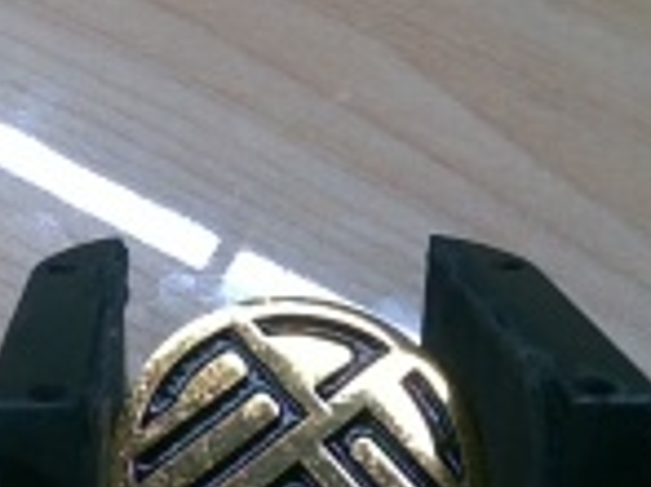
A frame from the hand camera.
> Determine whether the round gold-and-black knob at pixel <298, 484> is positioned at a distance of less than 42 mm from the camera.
nope
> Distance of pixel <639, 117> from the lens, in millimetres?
145 mm
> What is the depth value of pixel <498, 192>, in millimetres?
136 mm
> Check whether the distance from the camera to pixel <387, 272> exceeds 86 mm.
yep
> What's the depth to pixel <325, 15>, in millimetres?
147 mm
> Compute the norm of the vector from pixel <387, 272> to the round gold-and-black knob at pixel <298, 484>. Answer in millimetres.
53 mm
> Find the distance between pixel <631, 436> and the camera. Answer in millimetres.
71 mm
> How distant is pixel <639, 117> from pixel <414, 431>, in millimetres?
81 mm
